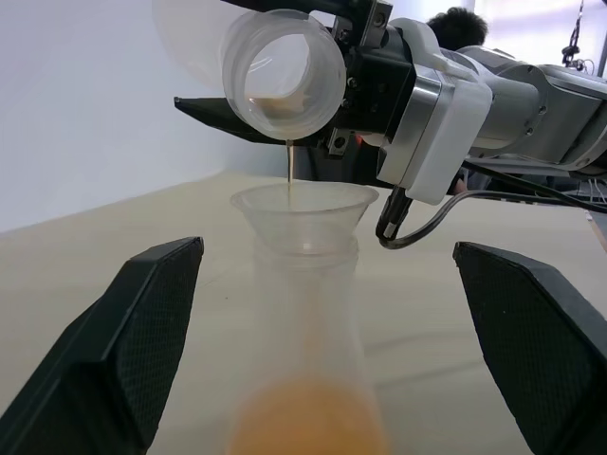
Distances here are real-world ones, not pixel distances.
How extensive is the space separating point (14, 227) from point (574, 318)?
0.688 metres

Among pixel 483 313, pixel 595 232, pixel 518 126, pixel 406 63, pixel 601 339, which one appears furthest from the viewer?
pixel 595 232

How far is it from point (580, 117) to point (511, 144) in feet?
0.130

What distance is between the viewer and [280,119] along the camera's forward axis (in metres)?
0.153

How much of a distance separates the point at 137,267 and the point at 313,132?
10.2cm

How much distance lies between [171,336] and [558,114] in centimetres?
22.7

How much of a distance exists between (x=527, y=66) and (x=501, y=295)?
0.557ft

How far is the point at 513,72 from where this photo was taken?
0.632ft

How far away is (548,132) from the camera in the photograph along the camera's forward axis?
8.26 inches

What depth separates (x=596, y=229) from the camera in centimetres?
55.0

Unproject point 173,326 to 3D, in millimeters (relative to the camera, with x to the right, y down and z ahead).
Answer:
(-27, 21, 78)

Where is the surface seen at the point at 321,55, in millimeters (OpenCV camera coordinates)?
(7, -66, 142)

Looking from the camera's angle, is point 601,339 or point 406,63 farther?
point 406,63

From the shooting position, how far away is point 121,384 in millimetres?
59

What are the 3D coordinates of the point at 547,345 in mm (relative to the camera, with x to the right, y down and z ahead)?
(43, 21, 65)

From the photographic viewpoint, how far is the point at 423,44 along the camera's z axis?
150 millimetres

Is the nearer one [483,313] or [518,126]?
[483,313]

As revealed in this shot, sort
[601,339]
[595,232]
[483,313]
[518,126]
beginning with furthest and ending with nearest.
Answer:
[595,232] > [518,126] > [483,313] > [601,339]

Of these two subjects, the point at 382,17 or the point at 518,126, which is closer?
the point at 382,17

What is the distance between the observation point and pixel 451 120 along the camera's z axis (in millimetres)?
139

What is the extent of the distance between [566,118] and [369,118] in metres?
0.133

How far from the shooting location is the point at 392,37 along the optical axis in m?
0.153

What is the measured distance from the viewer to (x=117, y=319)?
0.060 m
